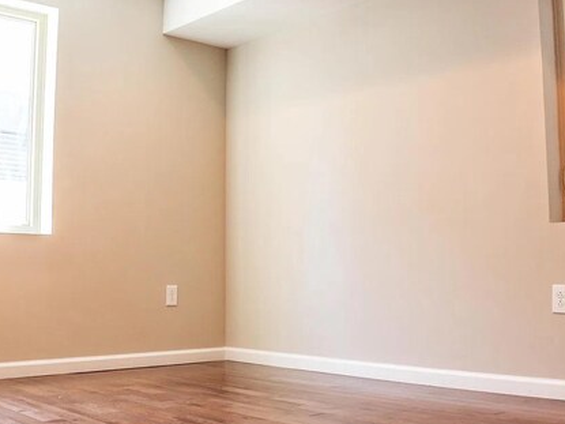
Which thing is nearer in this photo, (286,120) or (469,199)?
(469,199)

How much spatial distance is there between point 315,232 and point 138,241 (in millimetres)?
1022

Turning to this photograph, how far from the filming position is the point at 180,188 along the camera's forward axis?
443cm

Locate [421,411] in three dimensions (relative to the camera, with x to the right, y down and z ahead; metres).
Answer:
(0.51, 0.73, 2.76)

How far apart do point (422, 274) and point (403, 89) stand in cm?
92

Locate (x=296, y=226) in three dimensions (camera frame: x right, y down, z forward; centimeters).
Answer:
(8, 8, 419)

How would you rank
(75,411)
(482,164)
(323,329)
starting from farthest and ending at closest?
(323,329)
(482,164)
(75,411)

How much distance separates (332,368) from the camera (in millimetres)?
3889

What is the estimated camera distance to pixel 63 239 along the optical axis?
154 inches

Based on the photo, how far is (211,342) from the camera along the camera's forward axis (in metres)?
4.53

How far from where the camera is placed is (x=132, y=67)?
13.9ft

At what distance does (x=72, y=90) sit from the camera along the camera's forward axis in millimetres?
3992

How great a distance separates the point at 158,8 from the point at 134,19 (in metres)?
0.20

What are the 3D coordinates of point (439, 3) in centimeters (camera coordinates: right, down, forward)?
(76, -101, 355)

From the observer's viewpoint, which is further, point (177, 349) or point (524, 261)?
point (177, 349)

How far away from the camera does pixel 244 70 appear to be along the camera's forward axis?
4.59 metres

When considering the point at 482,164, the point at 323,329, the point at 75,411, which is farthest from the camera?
the point at 323,329

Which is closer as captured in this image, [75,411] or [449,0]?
[75,411]

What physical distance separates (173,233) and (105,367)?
0.87 meters

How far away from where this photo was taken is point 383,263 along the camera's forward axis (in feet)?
12.1

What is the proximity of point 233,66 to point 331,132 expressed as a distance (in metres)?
1.02

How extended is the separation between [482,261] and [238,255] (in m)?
1.70

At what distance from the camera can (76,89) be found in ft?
13.1
